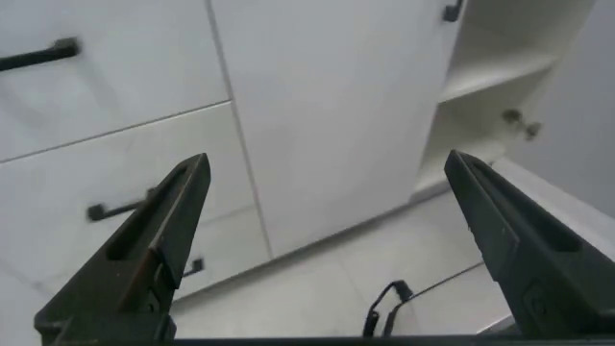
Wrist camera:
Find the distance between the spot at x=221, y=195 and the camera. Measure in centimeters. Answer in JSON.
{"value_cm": 55.2}
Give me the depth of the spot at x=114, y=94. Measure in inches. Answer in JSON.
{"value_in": 14.7}
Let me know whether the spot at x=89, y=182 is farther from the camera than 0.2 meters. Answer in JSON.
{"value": true}
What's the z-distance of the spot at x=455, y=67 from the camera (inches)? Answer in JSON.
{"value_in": 29.3}
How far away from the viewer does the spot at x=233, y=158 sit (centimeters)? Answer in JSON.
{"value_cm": 50.9}
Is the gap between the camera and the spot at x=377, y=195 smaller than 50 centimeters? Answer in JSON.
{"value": false}
